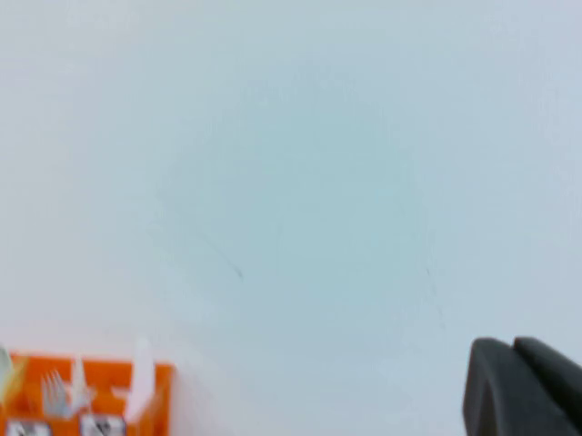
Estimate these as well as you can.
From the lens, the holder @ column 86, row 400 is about 516 mm away.
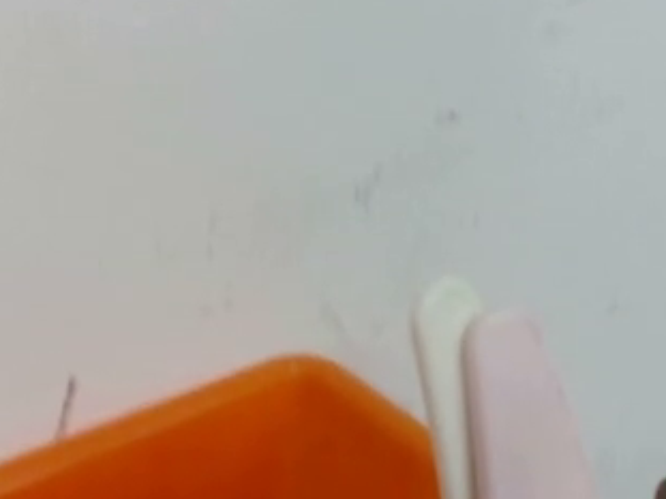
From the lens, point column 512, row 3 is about 249 mm away.
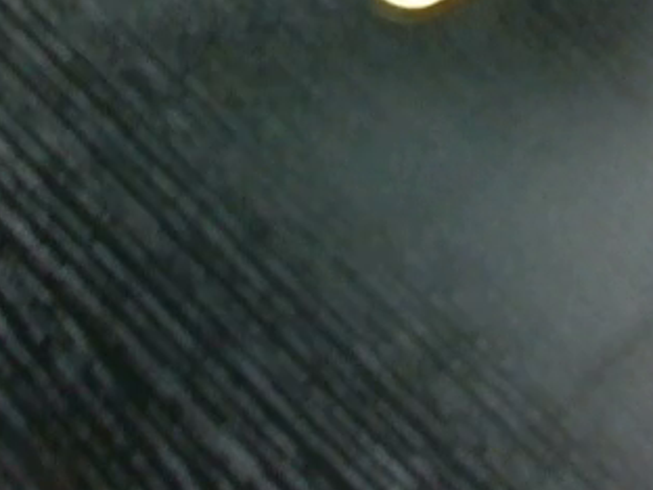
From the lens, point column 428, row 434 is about 285 mm away.
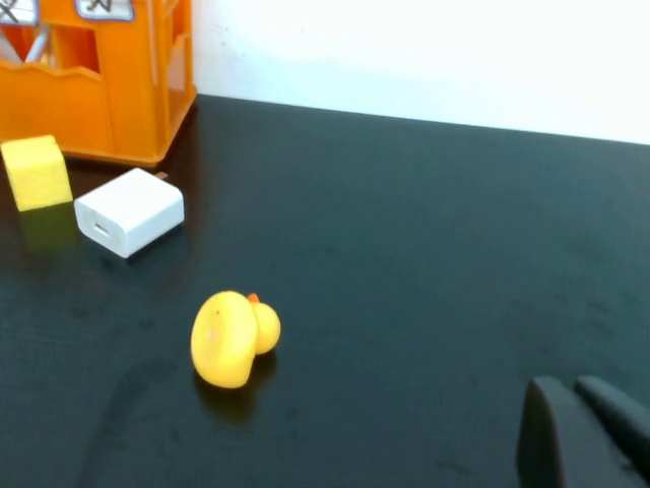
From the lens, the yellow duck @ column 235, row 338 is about 327 mm away.
